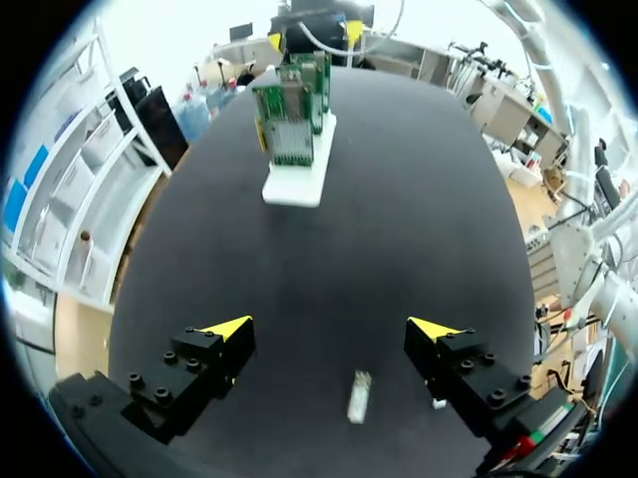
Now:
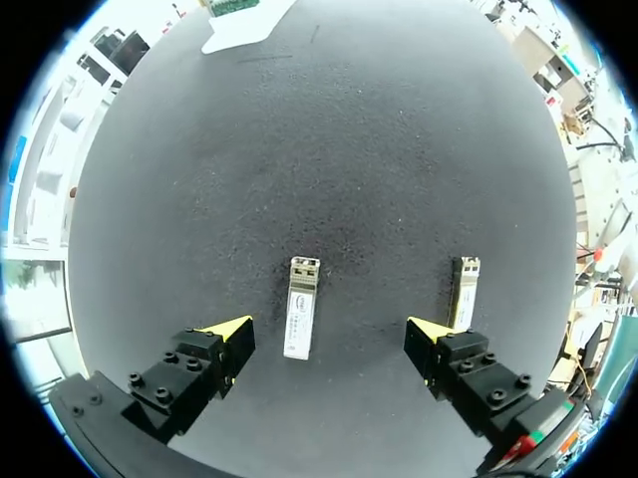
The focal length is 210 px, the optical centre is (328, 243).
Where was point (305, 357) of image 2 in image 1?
[363, 421]
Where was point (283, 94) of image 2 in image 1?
[343, 275]
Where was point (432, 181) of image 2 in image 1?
hidden
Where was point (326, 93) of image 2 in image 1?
[369, 276]
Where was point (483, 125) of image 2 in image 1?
[461, 280]
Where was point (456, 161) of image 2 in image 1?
[440, 314]
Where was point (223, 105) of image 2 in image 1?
[300, 274]
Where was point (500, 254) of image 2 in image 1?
hidden
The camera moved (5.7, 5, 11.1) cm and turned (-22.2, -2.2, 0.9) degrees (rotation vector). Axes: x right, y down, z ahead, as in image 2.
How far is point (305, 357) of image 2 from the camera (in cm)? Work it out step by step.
Same point in image 1: (363, 421)
Lens distortion: too large to triangulate
Estimated depth ≈ 10.0 cm
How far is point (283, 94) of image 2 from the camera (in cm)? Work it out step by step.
Same point in image 1: (343, 275)
Lens distortion: too large to triangulate
Estimated depth ≈ 11.8 cm
